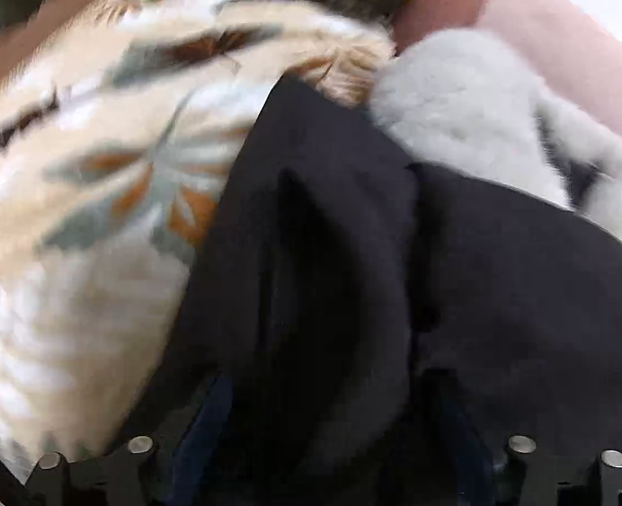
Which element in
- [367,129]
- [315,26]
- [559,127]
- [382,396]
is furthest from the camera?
[315,26]

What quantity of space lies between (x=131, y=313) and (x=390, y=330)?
0.118 m

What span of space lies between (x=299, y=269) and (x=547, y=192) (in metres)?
0.172

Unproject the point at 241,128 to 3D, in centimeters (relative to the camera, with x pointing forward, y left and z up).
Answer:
(23.0, 5.0, 9.0)

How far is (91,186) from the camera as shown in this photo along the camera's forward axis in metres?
0.173

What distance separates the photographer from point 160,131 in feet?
0.676

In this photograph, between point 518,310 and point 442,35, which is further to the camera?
point 442,35

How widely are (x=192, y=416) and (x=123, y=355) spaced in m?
0.074

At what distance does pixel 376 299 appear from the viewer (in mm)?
112

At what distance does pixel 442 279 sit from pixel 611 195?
25.3 cm

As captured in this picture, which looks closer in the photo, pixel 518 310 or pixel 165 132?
pixel 518 310

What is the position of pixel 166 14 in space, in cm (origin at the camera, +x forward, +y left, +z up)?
(29.7, 17.0, 27.9)

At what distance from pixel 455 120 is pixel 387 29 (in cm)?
30.3

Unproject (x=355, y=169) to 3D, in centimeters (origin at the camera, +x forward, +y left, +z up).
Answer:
(14.2, -1.8, 3.6)

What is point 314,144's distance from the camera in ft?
0.482

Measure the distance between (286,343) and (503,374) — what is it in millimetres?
81

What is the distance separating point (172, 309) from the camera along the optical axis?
152 millimetres

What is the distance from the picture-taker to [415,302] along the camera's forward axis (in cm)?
12.2

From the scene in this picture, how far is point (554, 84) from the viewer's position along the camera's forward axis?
0.328 metres

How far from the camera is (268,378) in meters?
0.115

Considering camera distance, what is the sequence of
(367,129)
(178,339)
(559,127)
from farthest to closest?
1. (559,127)
2. (367,129)
3. (178,339)

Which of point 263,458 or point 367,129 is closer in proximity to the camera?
point 263,458

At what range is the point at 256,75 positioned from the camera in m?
0.259
